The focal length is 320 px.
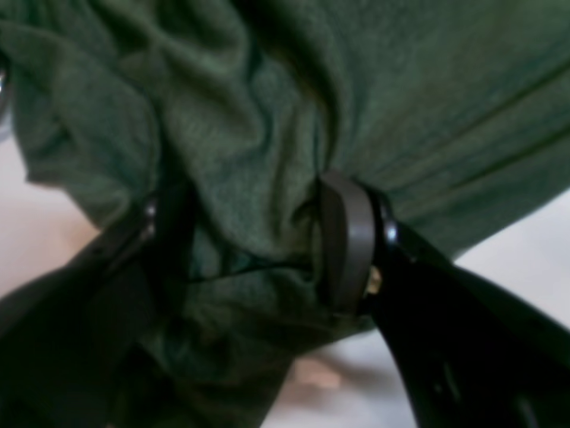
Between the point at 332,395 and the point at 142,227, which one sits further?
the point at 332,395

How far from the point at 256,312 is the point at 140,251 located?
0.153 feet

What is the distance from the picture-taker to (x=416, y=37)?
0.104 metres

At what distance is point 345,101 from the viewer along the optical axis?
10.4 cm

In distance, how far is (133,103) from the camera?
0.368 feet

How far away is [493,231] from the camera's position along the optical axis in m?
0.113

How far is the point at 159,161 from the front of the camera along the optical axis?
0.376 ft

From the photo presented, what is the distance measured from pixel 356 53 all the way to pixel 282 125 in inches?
1.26

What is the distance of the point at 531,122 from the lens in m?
0.102

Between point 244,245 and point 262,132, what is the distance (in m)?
0.038

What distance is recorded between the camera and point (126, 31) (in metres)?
0.112

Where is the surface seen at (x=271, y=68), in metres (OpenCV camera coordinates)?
(-0.005, -0.049, 0.110)

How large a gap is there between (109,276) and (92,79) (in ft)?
0.269

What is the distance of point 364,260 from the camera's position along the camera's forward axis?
8.1 centimetres

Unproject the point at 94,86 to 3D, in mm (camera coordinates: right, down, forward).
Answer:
(-69, -46, 112)

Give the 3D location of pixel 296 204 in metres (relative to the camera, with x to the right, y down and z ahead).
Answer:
(0.004, -0.003, 0.108)

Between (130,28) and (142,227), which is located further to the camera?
(130,28)

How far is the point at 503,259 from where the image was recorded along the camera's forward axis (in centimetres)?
11.8

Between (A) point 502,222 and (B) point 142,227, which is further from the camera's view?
(A) point 502,222

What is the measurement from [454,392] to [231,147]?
8.8 cm

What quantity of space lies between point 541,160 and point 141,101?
132 millimetres
